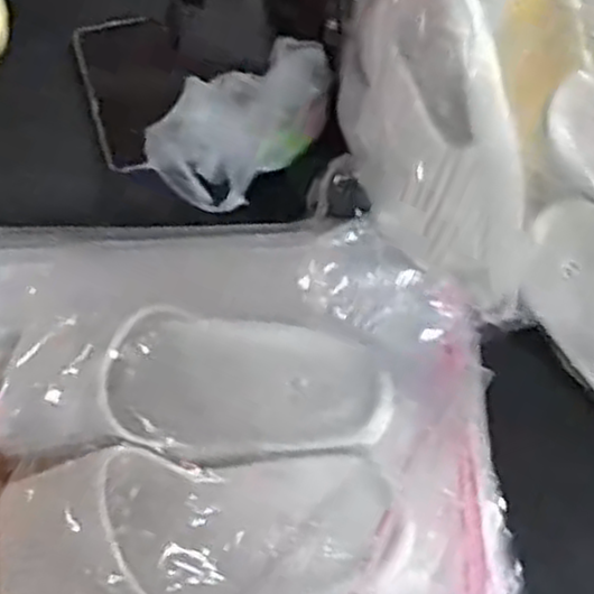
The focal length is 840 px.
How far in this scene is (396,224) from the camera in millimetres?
564

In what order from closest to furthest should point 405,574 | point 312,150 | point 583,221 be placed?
1. point 405,574
2. point 583,221
3. point 312,150

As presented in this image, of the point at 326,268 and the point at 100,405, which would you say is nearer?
the point at 100,405

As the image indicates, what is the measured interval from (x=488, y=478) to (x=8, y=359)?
29.9 centimetres

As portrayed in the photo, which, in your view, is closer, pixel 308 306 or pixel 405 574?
pixel 405 574

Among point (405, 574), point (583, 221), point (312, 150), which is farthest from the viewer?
point (312, 150)

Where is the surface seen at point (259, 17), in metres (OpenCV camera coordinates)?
(-0.033, -0.262, 0.818)

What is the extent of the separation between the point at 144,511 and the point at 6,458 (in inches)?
3.67

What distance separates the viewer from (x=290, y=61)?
2.129 ft

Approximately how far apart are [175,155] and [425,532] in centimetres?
32.8

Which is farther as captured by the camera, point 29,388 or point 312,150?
point 312,150

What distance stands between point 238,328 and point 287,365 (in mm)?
38

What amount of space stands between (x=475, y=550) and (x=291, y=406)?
138mm

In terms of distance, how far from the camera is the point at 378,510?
18.80 inches

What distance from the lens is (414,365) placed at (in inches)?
21.50

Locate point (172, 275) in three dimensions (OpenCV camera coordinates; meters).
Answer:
(-0.078, -0.013, 0.546)

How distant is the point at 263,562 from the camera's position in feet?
1.54

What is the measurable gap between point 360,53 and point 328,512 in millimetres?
300

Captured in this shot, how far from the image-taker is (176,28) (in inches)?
31.45

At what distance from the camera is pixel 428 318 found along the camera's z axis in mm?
553

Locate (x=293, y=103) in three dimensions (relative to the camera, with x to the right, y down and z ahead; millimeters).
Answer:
(-1, -141, 630)

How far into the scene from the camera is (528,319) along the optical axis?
529 millimetres

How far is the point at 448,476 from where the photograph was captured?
0.49 meters
